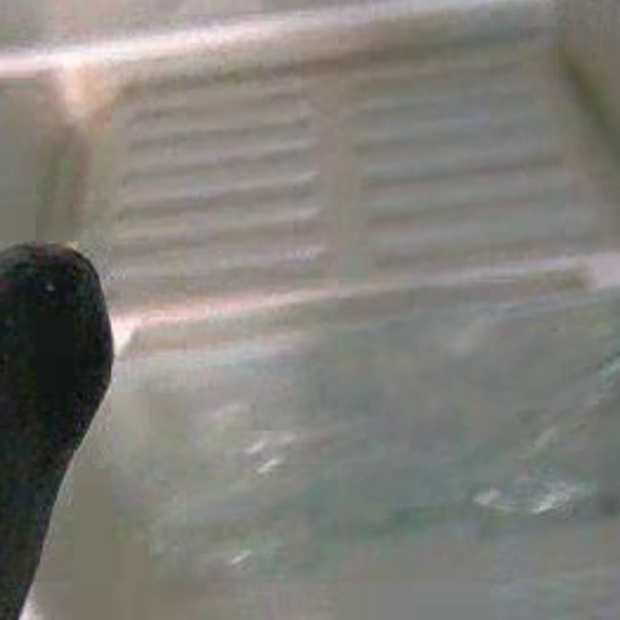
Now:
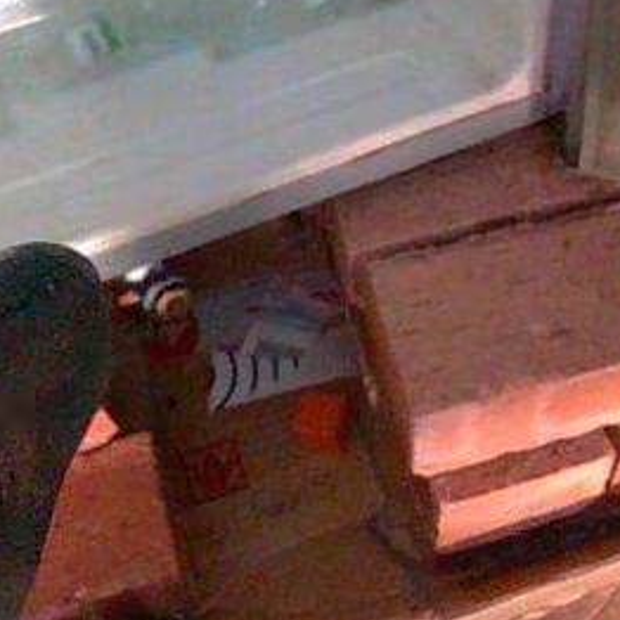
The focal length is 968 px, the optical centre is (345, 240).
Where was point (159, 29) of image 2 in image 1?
[440, 509]
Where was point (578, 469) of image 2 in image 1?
out of view
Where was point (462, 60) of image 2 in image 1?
out of view
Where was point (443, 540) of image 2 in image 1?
out of view
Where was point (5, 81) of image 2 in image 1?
[327, 526]
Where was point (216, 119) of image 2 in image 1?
[471, 595]
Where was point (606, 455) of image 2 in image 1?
out of view
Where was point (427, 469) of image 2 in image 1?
out of view
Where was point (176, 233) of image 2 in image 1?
out of view
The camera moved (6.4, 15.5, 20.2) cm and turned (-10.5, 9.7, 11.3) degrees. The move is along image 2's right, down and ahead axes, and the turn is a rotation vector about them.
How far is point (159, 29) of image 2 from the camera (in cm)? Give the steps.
In image 1: (440, 509)
Lens distortion: small
With the camera's turn undone = (440, 509) rotated by (10.5, -9.7, -11.3) degrees = (308, 318)
Parallax in y = 318 − 29 = 289 px
Pixels from centre = 318 − 240 = 78 px
Depth = (focal length × move down − pixels from centre × move ahead) / parallax = (968 × 15.5 − 78 × 20.2) / 289 = (15004 − 1575.6) / 289 = 13428.4 / 289 = 46.5 cm
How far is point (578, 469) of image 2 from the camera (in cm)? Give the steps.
In image 1: out of view, so can't triangulate
Depth ≈ 46.3 cm
